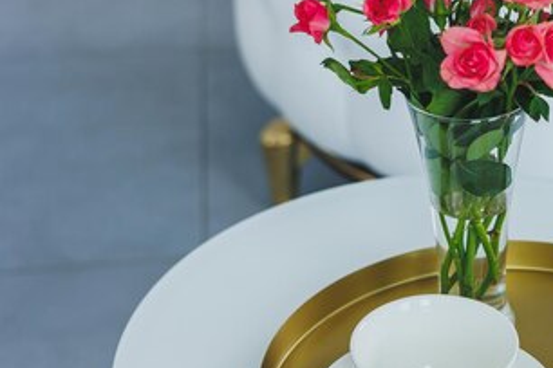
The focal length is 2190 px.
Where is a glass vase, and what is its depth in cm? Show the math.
Location: (470, 199)
Endpoints: (465, 119), (478, 300)
Size in pixels = sqrt((478 - 465)^2 + (300 - 119)^2) = 181 px
Physical size: about 13.0 cm
Depth = focal length * physical size / size in pixels = 2190 * 13.0 / 181 = 157.3 cm
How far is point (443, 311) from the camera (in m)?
1.569
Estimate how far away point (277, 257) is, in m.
1.758
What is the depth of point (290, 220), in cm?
180.2
